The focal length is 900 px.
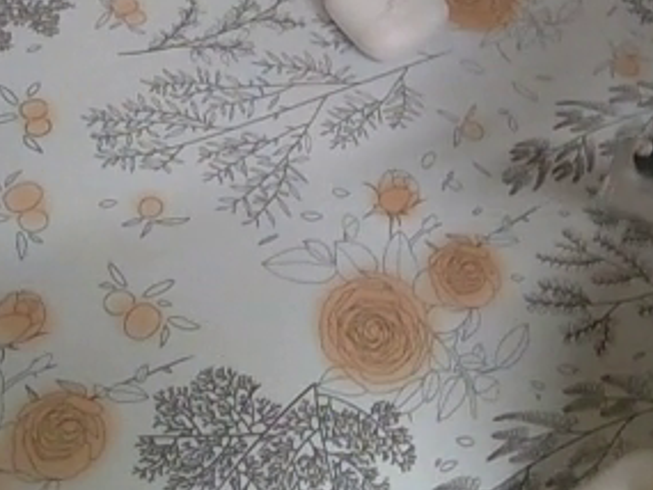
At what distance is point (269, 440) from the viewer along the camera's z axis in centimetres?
28.7

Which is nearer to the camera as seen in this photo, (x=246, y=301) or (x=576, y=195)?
(x=246, y=301)

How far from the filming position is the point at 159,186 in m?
0.321

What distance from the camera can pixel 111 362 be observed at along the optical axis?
11.35 inches

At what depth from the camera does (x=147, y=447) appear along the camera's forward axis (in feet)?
0.915

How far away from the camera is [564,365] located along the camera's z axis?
318mm

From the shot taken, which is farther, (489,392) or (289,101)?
(289,101)

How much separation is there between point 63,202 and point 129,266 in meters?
0.034

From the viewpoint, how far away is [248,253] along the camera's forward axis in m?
0.315

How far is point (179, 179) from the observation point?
1.061ft

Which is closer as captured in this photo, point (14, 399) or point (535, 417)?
point (14, 399)

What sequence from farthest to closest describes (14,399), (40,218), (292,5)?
1. (292,5)
2. (40,218)
3. (14,399)

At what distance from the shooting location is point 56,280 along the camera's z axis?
11.70 inches

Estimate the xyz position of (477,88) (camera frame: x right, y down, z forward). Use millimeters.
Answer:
(64, -66, 370)

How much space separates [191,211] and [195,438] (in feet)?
0.261

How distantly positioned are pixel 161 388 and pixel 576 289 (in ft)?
0.505

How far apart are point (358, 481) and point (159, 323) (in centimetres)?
8.1

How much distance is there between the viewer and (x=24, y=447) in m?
0.272

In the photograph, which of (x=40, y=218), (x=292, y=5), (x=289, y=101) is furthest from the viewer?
(x=292, y=5)

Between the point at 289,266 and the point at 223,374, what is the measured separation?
45mm

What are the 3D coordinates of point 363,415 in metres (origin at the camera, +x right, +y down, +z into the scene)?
(0.012, 0.054, 0.296)

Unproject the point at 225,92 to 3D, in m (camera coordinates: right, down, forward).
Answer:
(-0.039, -0.060, 0.345)

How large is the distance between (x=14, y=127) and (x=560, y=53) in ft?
0.758
